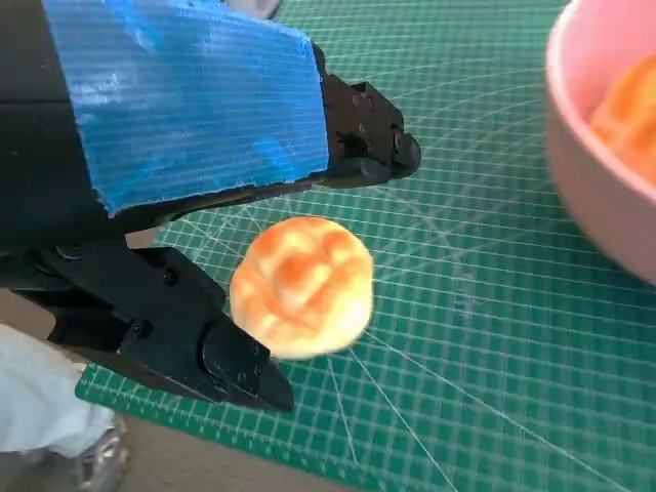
### From this vantage point, how far off is the spot at x=253, y=418? A rough figure will do.
About 0.21 m.

### Any idea how far the spot at x=487, y=392 is from the round bread bun at pixel x=299, y=284? A rough figure will do.
About 0.11 m.

### What depth would a depth sensor at the camera report for the spot at x=353, y=254? A rough figure will do.
About 0.21 m.

### How far is the round bread bun at pixel x=299, y=284 from me, looking through this camera? A rough figure will do.
About 0.19 m.

### Please tell me the depth of the spot at x=487, y=392 as seen from the camera. A rough figure will do.
About 0.20 m.

### The spot at x=464, y=152 — depth? A rough figure will do.
About 0.27 m.

